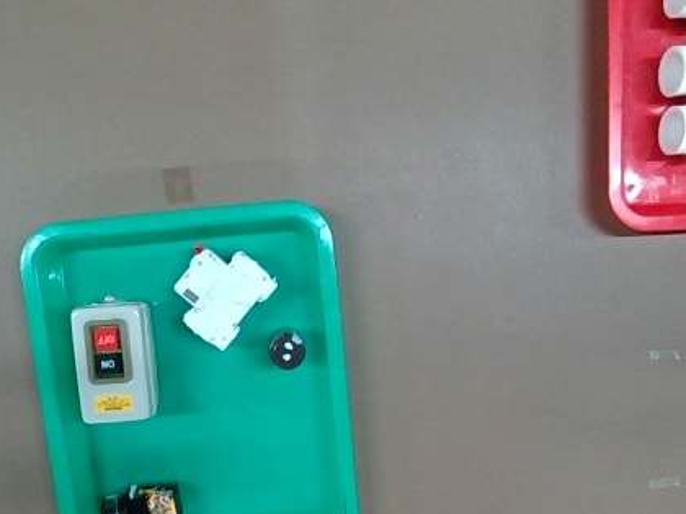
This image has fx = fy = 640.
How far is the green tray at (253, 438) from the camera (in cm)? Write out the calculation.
Physical size ≈ 26.0 cm
Opposite edges: (45, 413), (345, 379)
Size in the image = √((345 − 45)² + (413 − 379)²) = 302 px
Depth = focal length × physical size / size in the image = 640 × 26.0 / 302 = 55.1 cm
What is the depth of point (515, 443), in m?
0.603
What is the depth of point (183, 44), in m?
0.538
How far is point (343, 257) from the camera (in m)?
0.570
